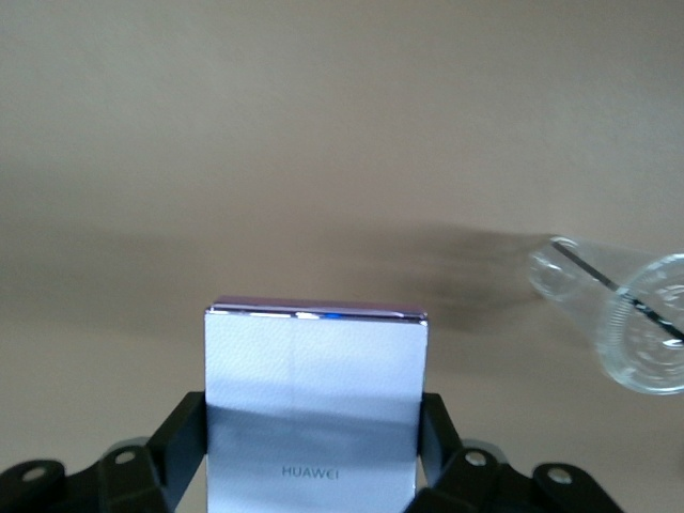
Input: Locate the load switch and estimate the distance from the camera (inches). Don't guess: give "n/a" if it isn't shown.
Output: n/a
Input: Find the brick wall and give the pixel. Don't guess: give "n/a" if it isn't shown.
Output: n/a
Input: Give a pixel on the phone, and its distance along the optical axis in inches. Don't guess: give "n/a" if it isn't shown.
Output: [317, 412], 5.4 inches
